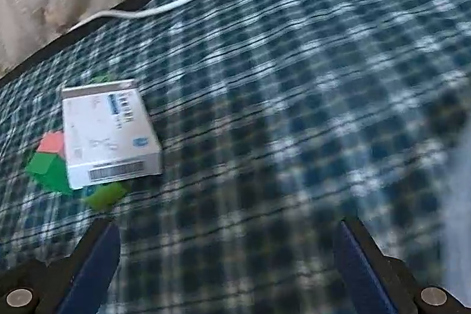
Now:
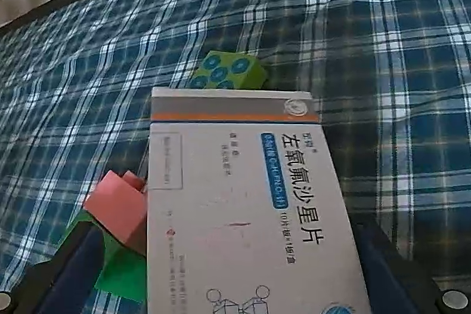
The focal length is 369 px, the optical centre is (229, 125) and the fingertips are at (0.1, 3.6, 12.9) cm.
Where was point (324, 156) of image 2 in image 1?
[136, 97]
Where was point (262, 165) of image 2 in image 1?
[108, 104]
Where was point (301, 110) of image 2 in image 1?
[127, 85]
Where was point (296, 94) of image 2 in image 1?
[125, 80]
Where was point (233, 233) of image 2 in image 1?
[96, 123]
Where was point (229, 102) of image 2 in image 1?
[95, 88]
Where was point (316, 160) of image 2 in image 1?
[132, 99]
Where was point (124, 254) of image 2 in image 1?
[57, 160]
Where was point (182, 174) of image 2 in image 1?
[76, 112]
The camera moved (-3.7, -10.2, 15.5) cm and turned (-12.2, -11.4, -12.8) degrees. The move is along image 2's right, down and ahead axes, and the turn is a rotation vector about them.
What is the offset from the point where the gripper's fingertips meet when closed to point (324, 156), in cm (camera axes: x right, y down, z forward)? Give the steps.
Same point in image 1: (136, 97)
Lens distortion: small
Corrected for the turn = (136, 97) rotated by (12.2, 11.4, 12.8) degrees = (226, 5)
Disparity in y = 5 - 156 = -151 px
Pixels from centre = 5 - 125 = -120 px
Depth = (focal length * move down - pixels from centre * move ahead) / disparity = (369 * (-10.2) - (-120) * 15.5) / (-151) = (-3763.8 - (-1860)) / (-151) = -1903.8 / (-151) = 12.6 cm
Right of the camera = (x - centre x) * depth / focal length = (324 - 229) * 12.6 / 369 = 3.2 cm
Down from the camera = (y - centre y) * depth / focal length = (156 - 125) * 12.6 / 369 = 1.1 cm
From the fingertips = (right, down, depth) - fingertips = (3.2, 1.1, 12.6) - (0.1, 3.6, 12.9) = (3.1, -2.5, -0.3) cm
If I closed now, would that point be between the fingertips? no
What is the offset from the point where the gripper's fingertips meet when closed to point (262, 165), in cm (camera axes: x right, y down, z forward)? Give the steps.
Same point in image 1: (108, 104)
Lens distortion: small
Corrected for the turn = (108, 104) rotated by (12.2, 11.4, 12.8) degrees = (198, 7)
Disparity in y = 7 - 165 = -158 px
Pixels from centre = 7 - 125 = -118 px
Depth = (focal length * move down - pixels from centre * move ahead) / disparity = (369 * (-10.2) - (-118) * 15.5) / (-158) = (-3763.8 - (-1829)) / (-158) = -1934.8 / (-158) = 12.2 cm
Right of the camera = (x - centre x) * depth / focal length = (262 - 229) * 12.2 / 369 = 1.1 cm
Down from the camera = (y - centre y) * depth / focal length = (165 - 125) * 12.2 / 369 = 1.3 cm
From the fingertips = (right, down, depth) - fingertips = (1.1, 1.3, 12.2) - (0.1, 3.6, 12.9) = (1.0, -2.3, -0.7) cm
If I closed now, would that point be between the fingertips? no
